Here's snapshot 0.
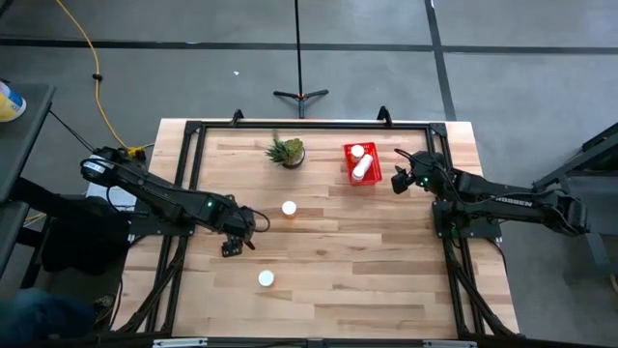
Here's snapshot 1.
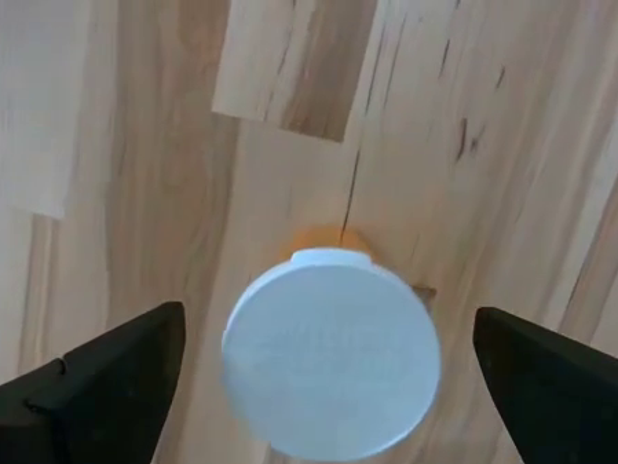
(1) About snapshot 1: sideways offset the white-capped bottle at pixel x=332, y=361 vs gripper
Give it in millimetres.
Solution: Relative to the jaws, the side-to-side position of the white-capped bottle at pixel x=332, y=361 is 3 mm left.
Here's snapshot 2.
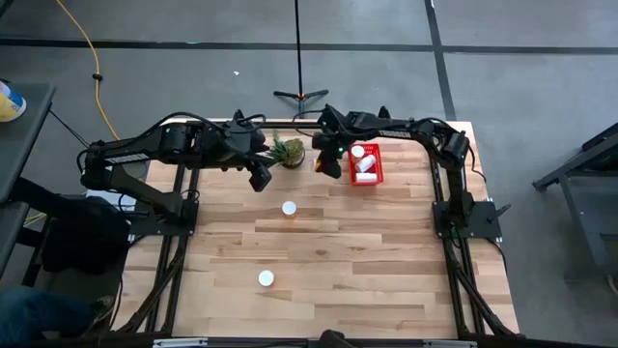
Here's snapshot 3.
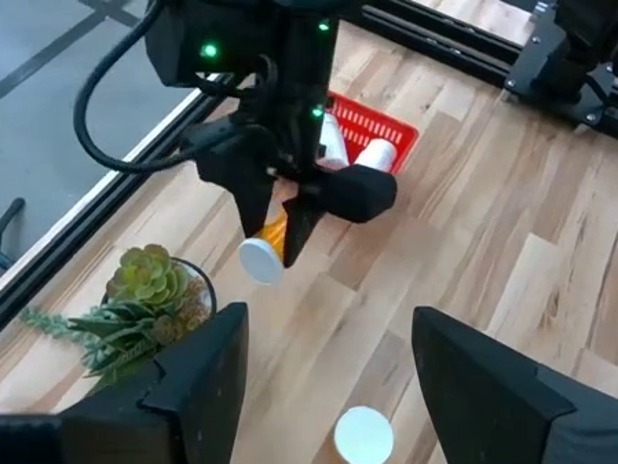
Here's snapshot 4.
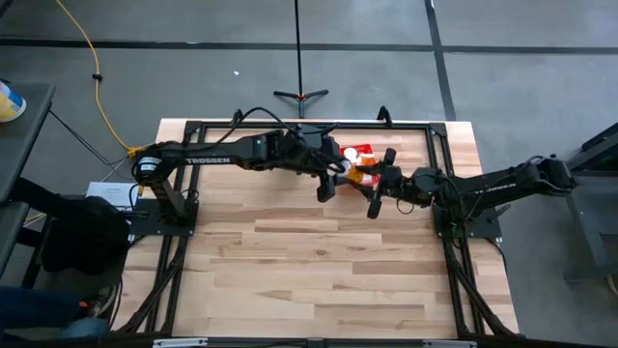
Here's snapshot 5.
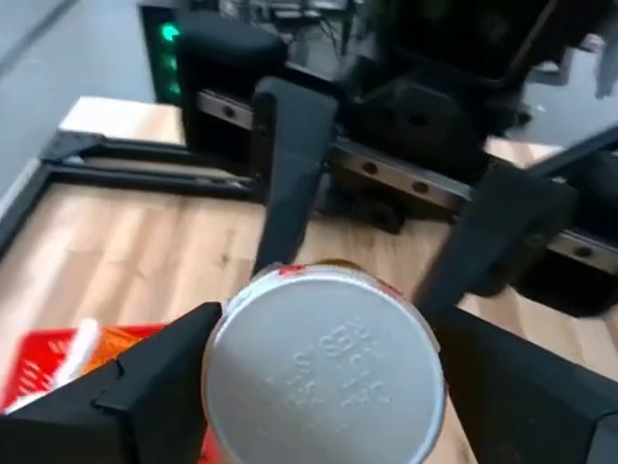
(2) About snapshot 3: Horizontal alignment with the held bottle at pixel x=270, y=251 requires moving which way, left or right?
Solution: To grasp the held bottle at pixel x=270, y=251, the jaws have to slide left.
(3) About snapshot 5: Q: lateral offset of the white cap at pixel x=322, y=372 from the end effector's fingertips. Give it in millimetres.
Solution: Measured sideways from the fingers, the position of the white cap at pixel x=322, y=372 is 5 mm left.
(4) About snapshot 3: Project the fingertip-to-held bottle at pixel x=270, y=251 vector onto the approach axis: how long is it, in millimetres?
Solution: The remaining forward travel before the fingers are even with the held bottle at pixel x=270, y=251 is 263 mm.
